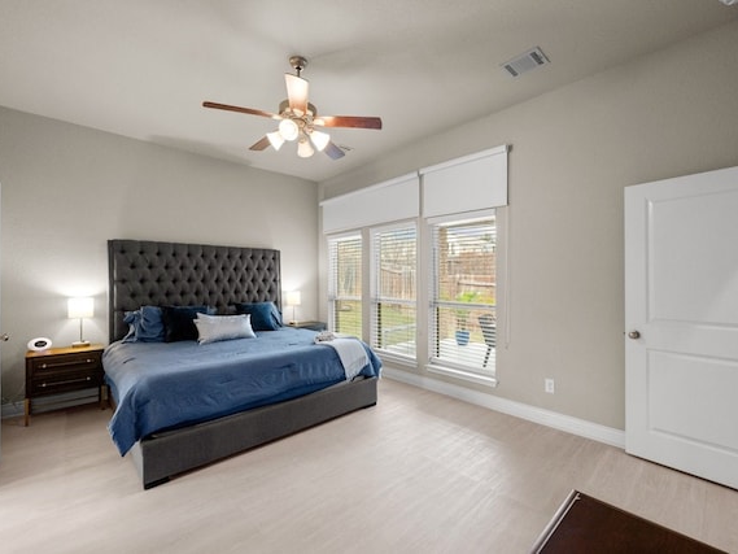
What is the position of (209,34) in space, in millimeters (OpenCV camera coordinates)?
(-1062, -1625, 2454)

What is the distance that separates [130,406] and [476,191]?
3338 millimetres

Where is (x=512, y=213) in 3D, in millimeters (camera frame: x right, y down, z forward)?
(1379, -606, 3344)

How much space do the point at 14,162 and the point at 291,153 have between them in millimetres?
2666

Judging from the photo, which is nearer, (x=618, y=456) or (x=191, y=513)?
(x=191, y=513)

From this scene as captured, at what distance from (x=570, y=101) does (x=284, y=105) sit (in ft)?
7.69

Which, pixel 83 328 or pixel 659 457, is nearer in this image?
pixel 659 457

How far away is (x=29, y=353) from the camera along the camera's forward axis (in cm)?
348

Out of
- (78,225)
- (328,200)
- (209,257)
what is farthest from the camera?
(328,200)

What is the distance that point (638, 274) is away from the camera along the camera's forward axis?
8.15 feet

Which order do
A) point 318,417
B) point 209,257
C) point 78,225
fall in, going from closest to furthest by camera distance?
point 318,417 < point 78,225 < point 209,257

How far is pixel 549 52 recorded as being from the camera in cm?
255

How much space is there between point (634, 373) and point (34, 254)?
5451 millimetres

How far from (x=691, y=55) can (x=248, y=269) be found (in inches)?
193

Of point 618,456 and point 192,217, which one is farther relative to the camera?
point 192,217

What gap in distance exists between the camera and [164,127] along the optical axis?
155 inches

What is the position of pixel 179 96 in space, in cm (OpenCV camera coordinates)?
(-168, -161, 328)

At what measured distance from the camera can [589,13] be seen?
2.16m

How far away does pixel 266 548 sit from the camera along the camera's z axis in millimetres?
1797

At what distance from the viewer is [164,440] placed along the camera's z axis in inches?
93.1

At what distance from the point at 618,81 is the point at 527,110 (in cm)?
72

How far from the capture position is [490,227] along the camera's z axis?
3.58 meters

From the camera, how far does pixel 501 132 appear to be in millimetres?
3418
